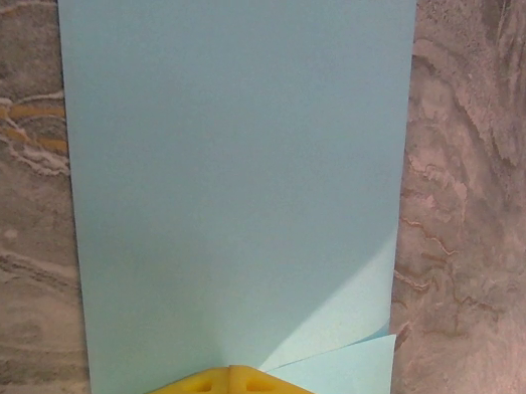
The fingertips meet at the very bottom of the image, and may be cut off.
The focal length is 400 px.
What is the full left/right, up/down, forward/back move of the jaws toward the paper at column 237, row 127?
Options: 0.1 inches to the right, 2.2 inches down, 1.0 inches forward | 0.1 inches to the right, 2.2 inches up, 1.0 inches forward
Answer:
0.1 inches to the right, 2.2 inches up, 1.0 inches forward
